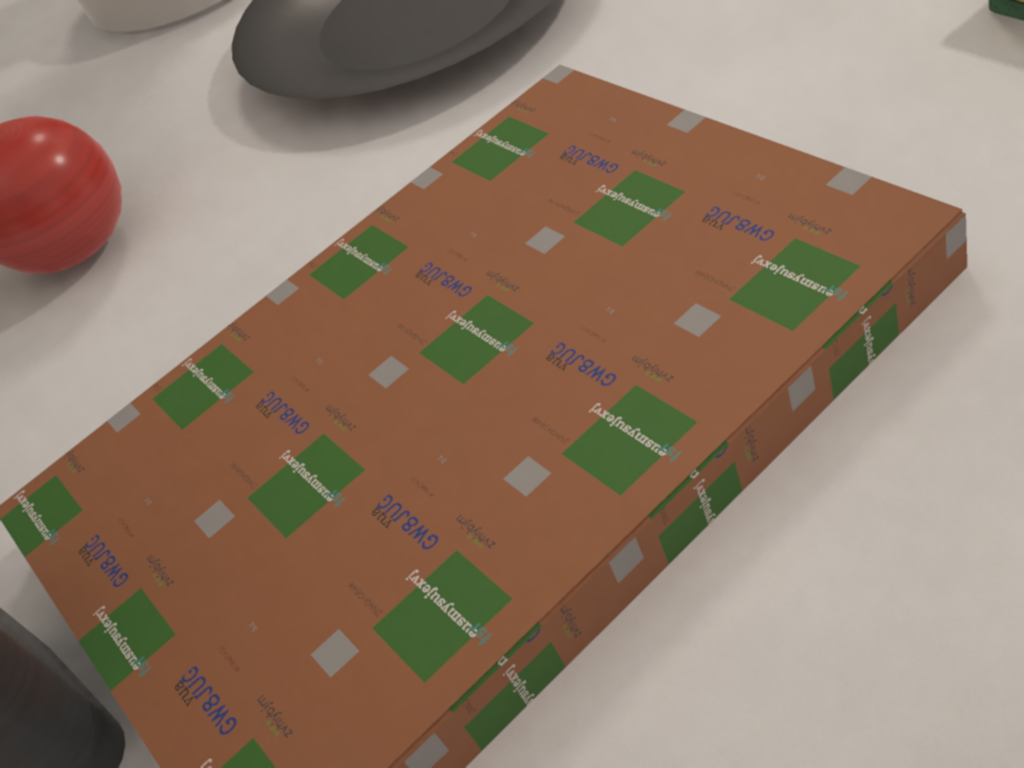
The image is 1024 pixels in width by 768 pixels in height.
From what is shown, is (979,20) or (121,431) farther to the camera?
(979,20)

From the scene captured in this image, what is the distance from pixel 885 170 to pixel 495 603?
0.602ft

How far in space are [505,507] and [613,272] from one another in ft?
0.266

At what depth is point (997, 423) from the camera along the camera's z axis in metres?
0.270

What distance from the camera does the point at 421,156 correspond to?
42.3 centimetres

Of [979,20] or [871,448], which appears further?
[979,20]

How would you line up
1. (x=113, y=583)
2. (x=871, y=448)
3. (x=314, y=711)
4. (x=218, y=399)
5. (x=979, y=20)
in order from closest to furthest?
(x=314, y=711)
(x=871, y=448)
(x=113, y=583)
(x=218, y=399)
(x=979, y=20)

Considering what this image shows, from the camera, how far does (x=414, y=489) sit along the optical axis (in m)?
0.286

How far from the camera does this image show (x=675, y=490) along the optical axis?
261mm

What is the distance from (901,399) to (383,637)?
0.141m

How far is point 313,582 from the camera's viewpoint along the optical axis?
27.6 centimetres

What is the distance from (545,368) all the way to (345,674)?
9.5 cm

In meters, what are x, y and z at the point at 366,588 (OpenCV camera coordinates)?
(-0.035, 0.049, 0.270)

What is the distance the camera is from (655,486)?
0.263 m

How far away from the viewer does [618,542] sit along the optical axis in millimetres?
256

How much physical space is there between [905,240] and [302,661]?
183 millimetres

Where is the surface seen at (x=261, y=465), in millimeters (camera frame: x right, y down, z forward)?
(-69, 22, 309)

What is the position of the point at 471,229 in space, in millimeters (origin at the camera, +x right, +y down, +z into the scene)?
(-13, -48, 350)

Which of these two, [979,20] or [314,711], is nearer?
[314,711]

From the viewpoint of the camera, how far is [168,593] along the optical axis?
288mm

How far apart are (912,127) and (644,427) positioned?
0.148 m

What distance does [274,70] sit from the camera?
47.6cm

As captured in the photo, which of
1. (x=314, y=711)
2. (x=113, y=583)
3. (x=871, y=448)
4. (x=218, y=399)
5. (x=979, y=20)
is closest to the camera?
(x=314, y=711)
